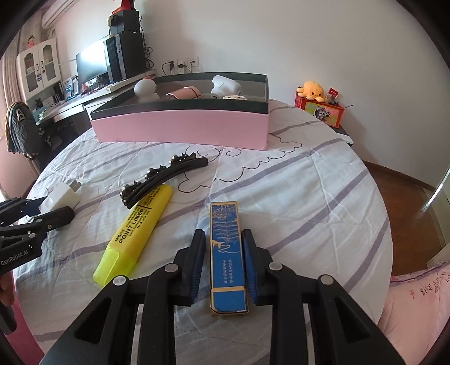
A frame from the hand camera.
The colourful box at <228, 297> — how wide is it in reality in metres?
Roughly 0.018 metres
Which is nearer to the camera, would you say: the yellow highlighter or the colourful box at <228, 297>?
The colourful box
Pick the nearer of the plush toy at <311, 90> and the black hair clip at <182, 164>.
The black hair clip
